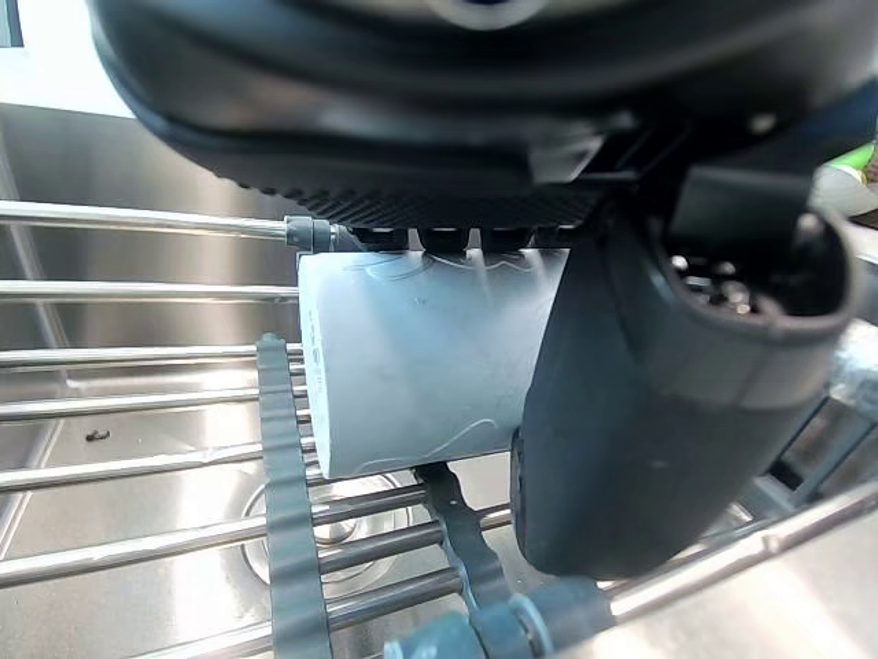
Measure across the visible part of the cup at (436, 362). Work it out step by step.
True size: about 5.0 cm
Edges: (433, 257), (439, 461)
Apparent size = sqrt((439 - 433)^2 + (461 - 257)^2) = 204 px
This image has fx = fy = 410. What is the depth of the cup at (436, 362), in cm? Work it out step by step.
Distance = focal length * true size / apparent size = 410 * 5.0 / 204 = 10.0 cm
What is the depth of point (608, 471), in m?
0.061
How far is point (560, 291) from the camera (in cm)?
6.5
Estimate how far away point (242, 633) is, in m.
0.092
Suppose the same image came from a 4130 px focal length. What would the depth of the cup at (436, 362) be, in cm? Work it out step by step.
Distance = focal length * true size / apparent size = 4130 * 5.0 / 204 = 101.2 cm
